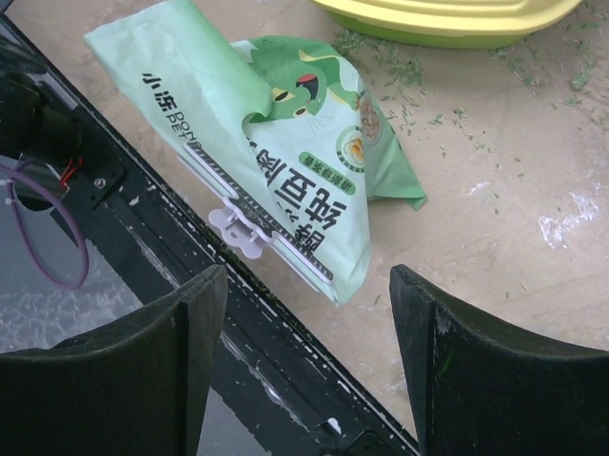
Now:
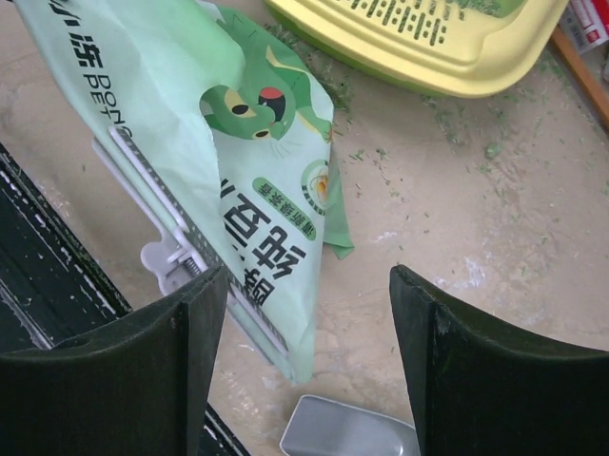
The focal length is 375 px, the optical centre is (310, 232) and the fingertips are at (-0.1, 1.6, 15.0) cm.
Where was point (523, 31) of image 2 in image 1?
out of view
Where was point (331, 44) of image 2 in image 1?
[389, 25]
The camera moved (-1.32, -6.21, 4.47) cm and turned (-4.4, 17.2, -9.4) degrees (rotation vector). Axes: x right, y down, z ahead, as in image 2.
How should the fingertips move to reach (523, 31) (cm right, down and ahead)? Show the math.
In image 1: out of view, so can't triangulate
Depth by eye ≈ 28.1 cm
Right of the camera ≈ 16.2 cm
Down from the camera ≈ -15.3 cm
Offset = (right, down, depth) − fingertips = (16.2, -15.3, 28.1) − (-0.1, 1.6, 15.0) = (16.3, -16.9, 13.1) cm
Between the fingers? no
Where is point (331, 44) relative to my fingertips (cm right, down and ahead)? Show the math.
In image 1: (389, 25)
Lens distortion: small
Without the rotation = (389, 25) rotated by (4.4, -17.2, 9.4) degrees = (312, 0)
Disparity in y = 0 − 44 = -44 px
Pixels from centre = 0 − 232 = -232 px
Depth = (focal length × move down − pixels from centre × move ahead) / disparity = (375 × (-6.21) − (-232) × 4.47) / (-44) = (-2328.75 − (-1037.04)) / (-44) = -1291.71 / (-44) = 29.4 cm
Right of the camera ≈ 1.6 cm
Down from the camera ≈ -15.0 cm
Offset = (right, down, depth) − fingertips = (1.6, -15.0, 29.4) − (-0.1, 1.6, 15.0) = (1.7, -16.6, 14.4) cm
Between the fingers? no
